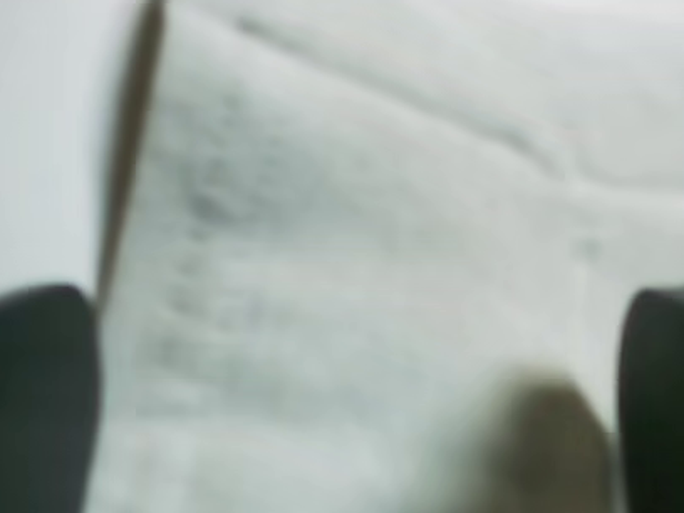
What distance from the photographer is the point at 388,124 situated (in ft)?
0.450

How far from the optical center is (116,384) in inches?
4.71

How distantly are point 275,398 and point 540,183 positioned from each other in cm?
5.3

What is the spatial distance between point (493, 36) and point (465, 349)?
50mm

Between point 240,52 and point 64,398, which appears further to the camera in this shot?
point 240,52

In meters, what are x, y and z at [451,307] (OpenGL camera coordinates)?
(0.016, -0.008, -0.131)

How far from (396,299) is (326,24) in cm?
4.2

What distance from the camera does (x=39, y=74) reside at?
0.130 m

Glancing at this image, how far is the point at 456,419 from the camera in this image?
12.5 centimetres

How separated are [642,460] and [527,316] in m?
0.042

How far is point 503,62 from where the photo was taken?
0.478 feet

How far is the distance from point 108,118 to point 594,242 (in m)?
0.074

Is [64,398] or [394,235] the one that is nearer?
[64,398]

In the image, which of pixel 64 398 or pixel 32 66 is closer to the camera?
pixel 64 398

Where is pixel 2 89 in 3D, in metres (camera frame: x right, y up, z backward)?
(-0.045, 0.022, -0.128)

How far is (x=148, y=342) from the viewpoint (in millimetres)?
122

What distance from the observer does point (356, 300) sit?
12.8 cm

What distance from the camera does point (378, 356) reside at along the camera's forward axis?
0.126 meters

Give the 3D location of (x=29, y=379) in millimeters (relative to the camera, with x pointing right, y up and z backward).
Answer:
(-29, -12, -85)

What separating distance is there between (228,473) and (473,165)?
0.058m

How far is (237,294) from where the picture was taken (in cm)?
12.6
